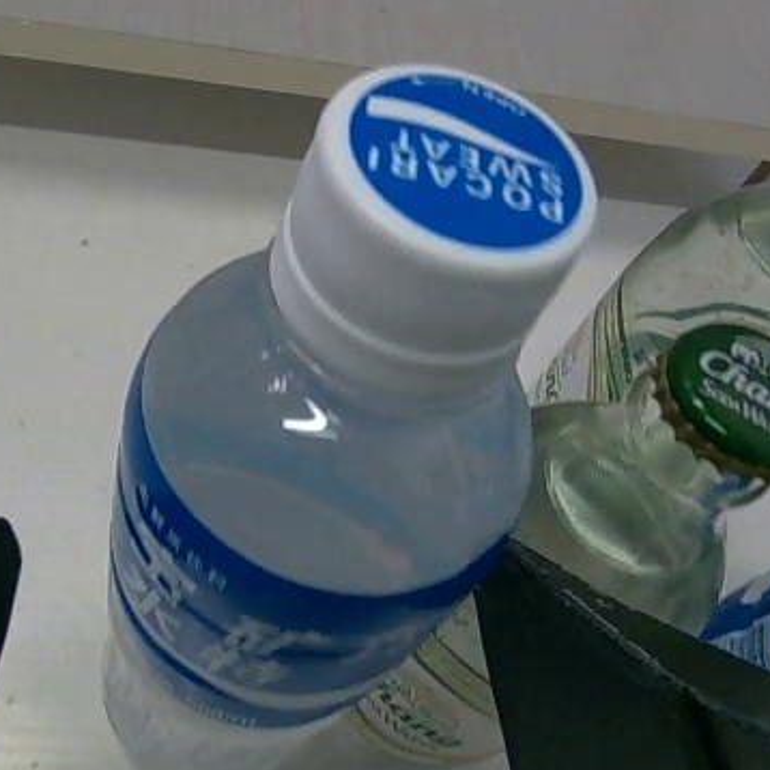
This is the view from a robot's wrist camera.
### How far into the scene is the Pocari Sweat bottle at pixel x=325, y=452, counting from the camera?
10.1 centimetres

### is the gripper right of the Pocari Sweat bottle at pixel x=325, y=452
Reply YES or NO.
NO

